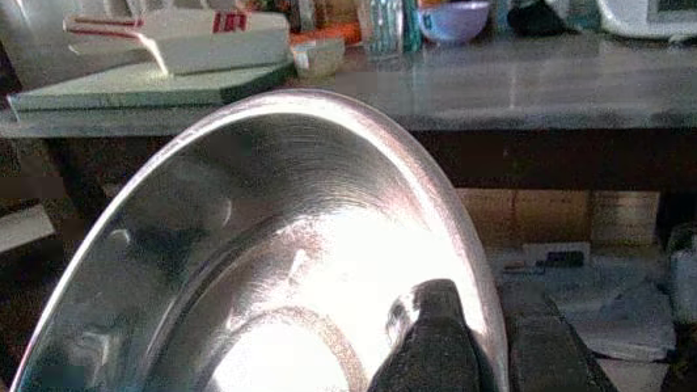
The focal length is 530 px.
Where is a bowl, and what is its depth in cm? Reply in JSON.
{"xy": [455, 22], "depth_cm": 93.9}
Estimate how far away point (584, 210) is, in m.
1.059
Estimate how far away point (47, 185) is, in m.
0.777
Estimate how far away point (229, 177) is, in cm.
15.2
